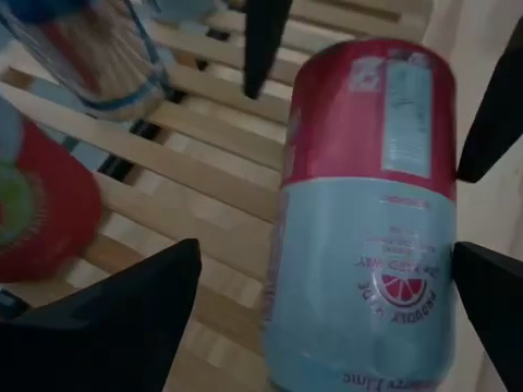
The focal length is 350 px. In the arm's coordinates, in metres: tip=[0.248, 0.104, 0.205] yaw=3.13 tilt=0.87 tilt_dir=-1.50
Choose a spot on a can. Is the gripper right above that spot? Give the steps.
Can: pixel (372, 196)
Spot straight below the gripper: (335, 260)
Offset right in the picture ≈ 0.011 m
Offset up in the picture ≈ 0.012 m
Picture right, in the arm's axes = (cos(yaw), sin(yaw)) = (cos(3.13), sin(3.13)) = (-1.000, 0.012)
Picture up, in the arm's axes = (-sin(yaw), cos(yaw)) = (-0.012, -1.000)
Move = offset right × picture right + offset up × picture up = 0.011 × (-1.000, 0.012) + 0.012 × (-0.012, -1.000) = (-0.011, -0.012) m
Target = tip + move = (0.248, 0.104) + (-0.011, -0.012) = (0.237, 0.092) m
Distance to move = √((-0.011)² + (-0.012)²) = 0.016 m
Lined up (within 0.02 m)? 0.016 < 0.02, so yes
